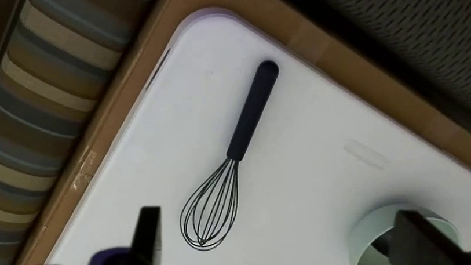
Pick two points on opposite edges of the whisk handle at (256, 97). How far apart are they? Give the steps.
Actual size ≈ 12.8 cm
Endpoints: (232, 159), (271, 61)
Apparent size = √((271 - 232)² + (159 - 61)²) = 105 px
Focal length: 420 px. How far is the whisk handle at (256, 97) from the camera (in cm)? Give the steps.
Distance = focal length × actual size / apparent size = 420 × 12.8 / 105 = 51.2 cm
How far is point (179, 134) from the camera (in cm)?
52.6
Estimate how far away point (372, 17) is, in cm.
49.1
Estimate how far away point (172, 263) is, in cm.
63.8
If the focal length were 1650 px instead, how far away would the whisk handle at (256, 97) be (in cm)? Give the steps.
Distance = focal length × actual size / apparent size = 1650 × 12.8 / 105 = 201.1 cm
